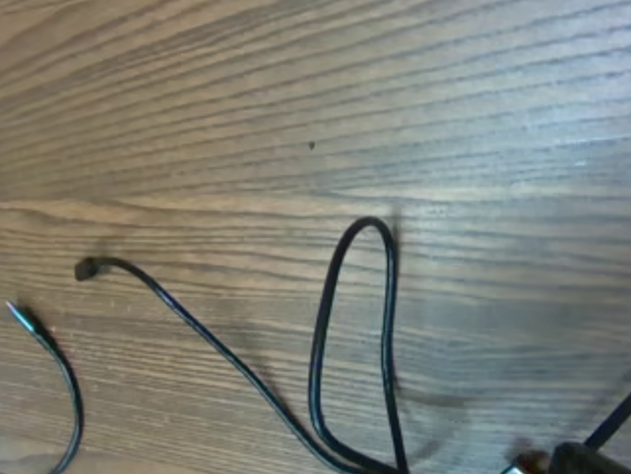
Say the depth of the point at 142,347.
37.4 centimeters.
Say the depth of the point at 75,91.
37.8 centimeters.
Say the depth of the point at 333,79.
32.1 centimeters.
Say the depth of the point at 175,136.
35.5 centimeters.
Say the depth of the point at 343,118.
32.1 centimeters.
